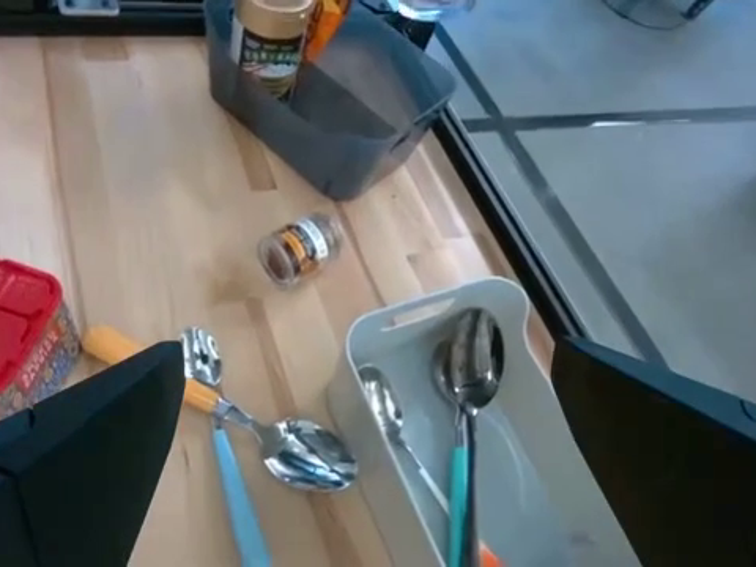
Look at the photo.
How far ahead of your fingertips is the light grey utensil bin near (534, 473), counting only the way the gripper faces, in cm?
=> ~19.3 cm
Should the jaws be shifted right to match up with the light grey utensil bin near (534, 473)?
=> yes
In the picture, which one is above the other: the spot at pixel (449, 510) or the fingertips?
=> the fingertips
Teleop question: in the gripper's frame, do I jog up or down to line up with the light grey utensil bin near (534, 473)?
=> down
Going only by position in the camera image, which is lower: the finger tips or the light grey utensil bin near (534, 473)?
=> the light grey utensil bin near (534, 473)
